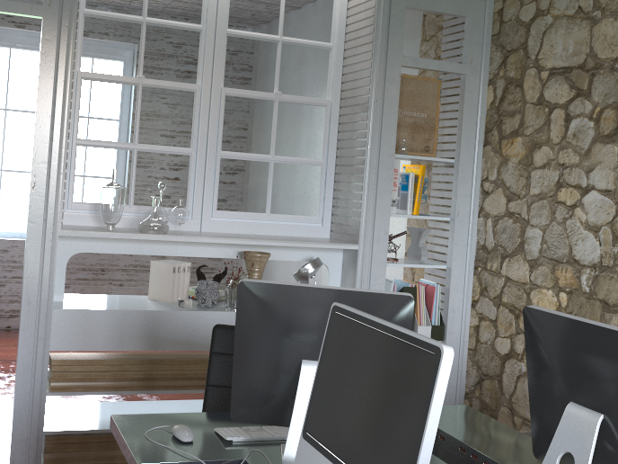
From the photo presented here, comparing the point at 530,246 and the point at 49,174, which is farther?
the point at 530,246

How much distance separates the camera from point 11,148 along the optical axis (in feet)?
22.9

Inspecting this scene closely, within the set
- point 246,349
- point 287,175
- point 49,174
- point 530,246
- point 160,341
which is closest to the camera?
point 246,349

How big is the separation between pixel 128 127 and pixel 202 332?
108cm

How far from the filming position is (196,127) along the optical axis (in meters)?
4.01

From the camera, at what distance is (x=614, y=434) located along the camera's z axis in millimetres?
1918

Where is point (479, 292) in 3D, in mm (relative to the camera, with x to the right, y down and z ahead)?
(889, 314, 4289)

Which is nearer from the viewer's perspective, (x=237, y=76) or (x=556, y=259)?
(x=556, y=259)

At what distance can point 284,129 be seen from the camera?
13.9 ft

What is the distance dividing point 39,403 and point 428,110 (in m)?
2.46

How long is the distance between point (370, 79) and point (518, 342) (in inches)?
58.1

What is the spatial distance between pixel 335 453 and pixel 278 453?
0.55 m

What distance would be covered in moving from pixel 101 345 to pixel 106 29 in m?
1.53

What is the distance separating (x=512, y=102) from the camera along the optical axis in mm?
4091

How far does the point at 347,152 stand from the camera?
166 inches

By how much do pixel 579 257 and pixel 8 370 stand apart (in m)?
3.99

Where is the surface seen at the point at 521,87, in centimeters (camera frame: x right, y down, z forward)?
(106, -72, 403)

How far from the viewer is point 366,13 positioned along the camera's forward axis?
13.4ft

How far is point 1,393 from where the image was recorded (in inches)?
199

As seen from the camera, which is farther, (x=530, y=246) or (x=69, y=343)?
(x=530, y=246)

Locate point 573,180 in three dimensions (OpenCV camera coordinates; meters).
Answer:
(1.19, -0.24, 3.68)

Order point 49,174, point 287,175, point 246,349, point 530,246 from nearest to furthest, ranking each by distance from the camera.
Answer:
point 246,349
point 49,174
point 530,246
point 287,175

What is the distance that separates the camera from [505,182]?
412 centimetres
